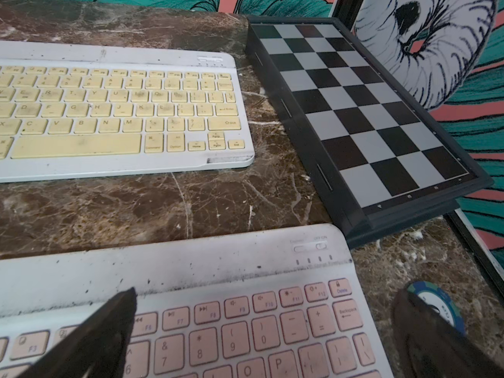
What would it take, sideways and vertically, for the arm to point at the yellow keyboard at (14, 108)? Correction is 7.9 inches left and 1.1 inches up.
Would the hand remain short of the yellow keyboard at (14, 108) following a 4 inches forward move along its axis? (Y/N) Y
